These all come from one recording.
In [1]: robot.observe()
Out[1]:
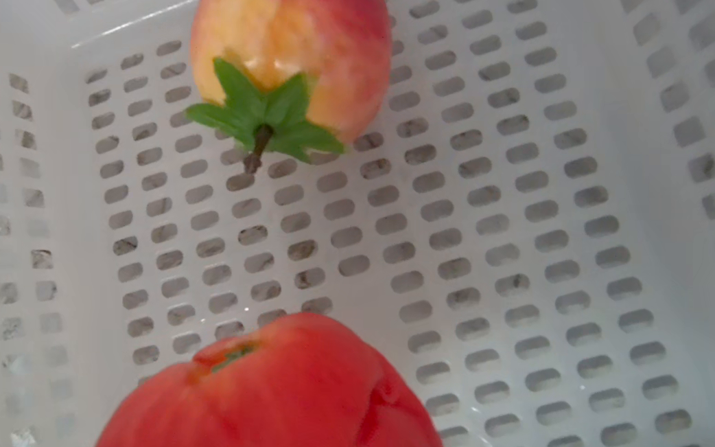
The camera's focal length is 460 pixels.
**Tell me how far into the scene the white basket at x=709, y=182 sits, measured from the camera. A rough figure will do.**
15 cm

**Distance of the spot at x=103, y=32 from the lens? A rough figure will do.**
17 cm

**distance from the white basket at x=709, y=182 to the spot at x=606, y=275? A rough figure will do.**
4 cm

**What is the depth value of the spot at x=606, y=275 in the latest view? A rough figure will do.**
16 cm

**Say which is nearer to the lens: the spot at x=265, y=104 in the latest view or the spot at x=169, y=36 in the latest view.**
the spot at x=265, y=104 in the latest view

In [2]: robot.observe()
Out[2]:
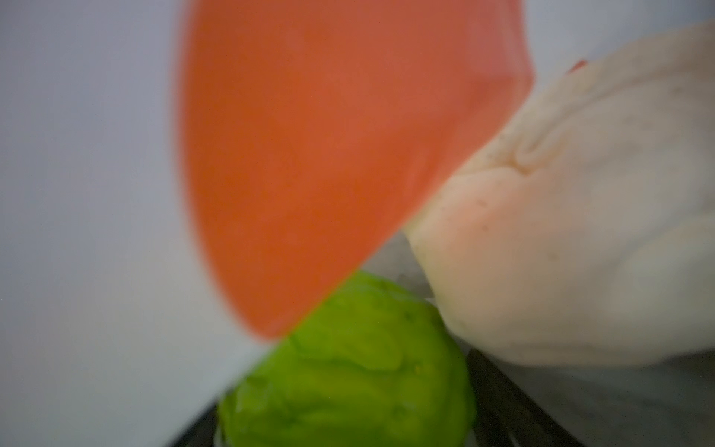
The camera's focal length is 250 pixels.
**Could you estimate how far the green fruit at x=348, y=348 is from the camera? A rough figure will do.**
6 cm

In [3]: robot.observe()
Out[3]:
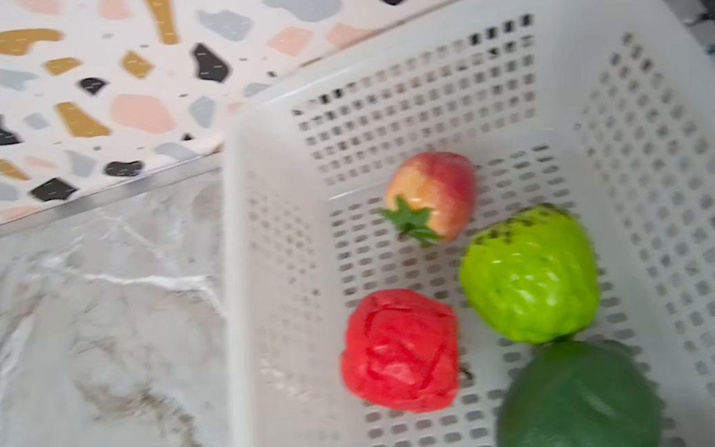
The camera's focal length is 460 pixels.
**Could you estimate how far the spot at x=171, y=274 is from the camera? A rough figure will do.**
41 cm

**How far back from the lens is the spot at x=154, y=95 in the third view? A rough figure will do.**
41 cm

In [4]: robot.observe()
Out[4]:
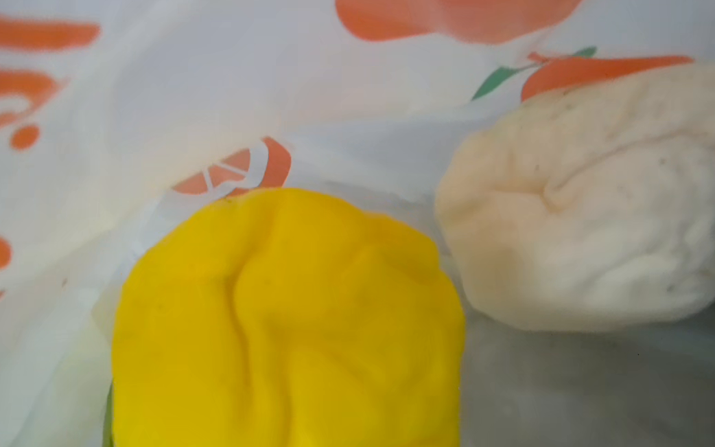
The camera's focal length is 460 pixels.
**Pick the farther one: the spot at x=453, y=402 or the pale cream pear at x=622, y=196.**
the pale cream pear at x=622, y=196

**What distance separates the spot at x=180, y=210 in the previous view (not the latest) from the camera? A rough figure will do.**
44 cm

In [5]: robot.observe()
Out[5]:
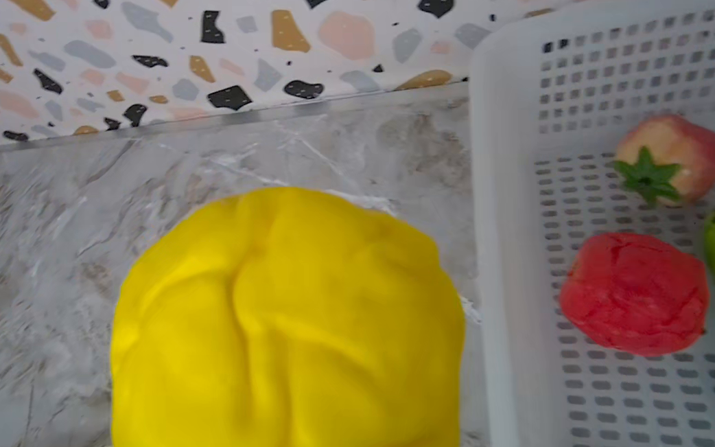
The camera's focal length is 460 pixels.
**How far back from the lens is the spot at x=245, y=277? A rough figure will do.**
7 cm

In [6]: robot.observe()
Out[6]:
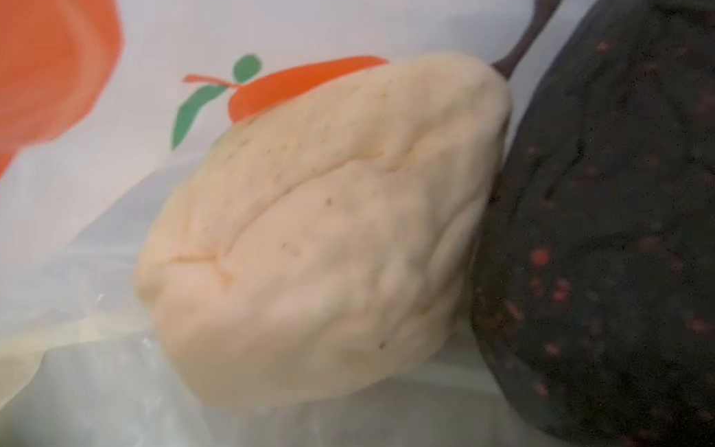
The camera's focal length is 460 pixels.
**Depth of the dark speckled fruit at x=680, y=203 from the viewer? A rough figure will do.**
7 cm

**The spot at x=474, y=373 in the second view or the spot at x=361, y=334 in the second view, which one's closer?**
the spot at x=361, y=334 in the second view

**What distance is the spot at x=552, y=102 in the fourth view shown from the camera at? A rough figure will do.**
13 cm

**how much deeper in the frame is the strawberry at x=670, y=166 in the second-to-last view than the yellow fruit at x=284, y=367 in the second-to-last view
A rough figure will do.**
27 cm

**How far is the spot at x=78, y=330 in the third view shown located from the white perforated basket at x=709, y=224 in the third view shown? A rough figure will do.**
48 cm

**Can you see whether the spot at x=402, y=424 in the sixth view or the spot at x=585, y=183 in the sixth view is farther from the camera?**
the spot at x=402, y=424 in the sixth view

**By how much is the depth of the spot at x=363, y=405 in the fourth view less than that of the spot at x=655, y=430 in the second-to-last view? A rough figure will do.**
24 cm

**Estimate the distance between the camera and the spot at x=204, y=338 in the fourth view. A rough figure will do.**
7 cm

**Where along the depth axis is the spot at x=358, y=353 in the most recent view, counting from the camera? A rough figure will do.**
9 cm

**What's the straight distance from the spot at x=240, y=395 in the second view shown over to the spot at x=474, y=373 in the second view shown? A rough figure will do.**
7 cm

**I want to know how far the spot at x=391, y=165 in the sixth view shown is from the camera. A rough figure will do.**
9 cm

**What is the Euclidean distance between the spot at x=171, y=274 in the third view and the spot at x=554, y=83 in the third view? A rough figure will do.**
34 cm

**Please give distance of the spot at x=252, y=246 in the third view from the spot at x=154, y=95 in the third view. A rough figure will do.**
22 cm

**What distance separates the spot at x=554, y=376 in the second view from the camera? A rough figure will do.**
8 cm

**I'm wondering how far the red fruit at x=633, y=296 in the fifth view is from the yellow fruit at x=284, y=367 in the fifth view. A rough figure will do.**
28 cm

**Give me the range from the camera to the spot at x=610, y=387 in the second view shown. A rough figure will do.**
7 cm

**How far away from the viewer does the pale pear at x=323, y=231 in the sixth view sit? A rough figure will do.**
8 cm

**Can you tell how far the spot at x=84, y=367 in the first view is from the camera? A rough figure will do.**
14 cm

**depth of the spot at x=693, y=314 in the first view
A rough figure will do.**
15 cm

